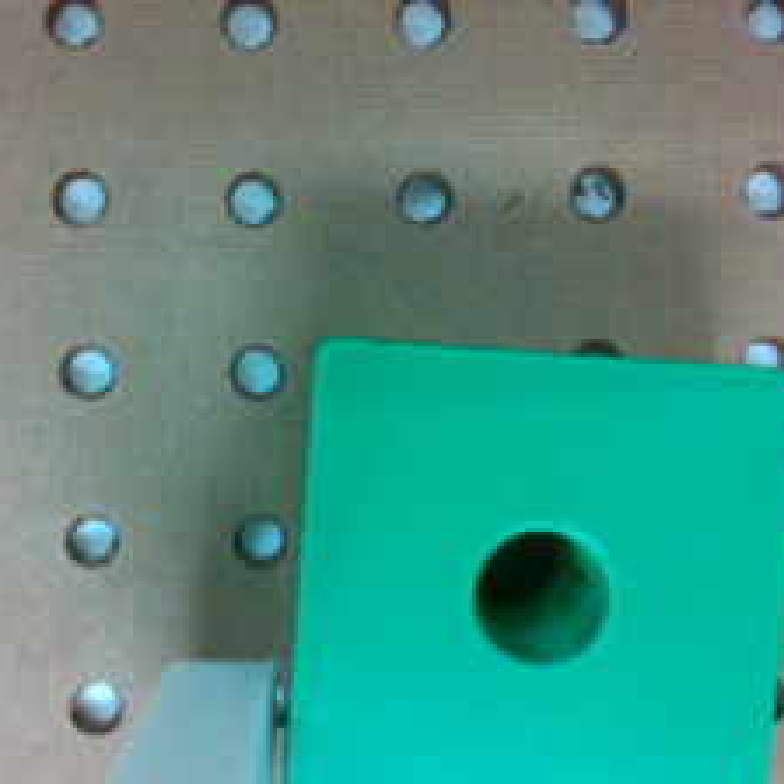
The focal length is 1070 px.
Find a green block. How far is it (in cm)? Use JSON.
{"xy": [586, 638], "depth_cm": 13.4}
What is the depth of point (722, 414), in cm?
12.9
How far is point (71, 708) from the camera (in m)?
0.163
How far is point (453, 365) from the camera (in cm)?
12.8
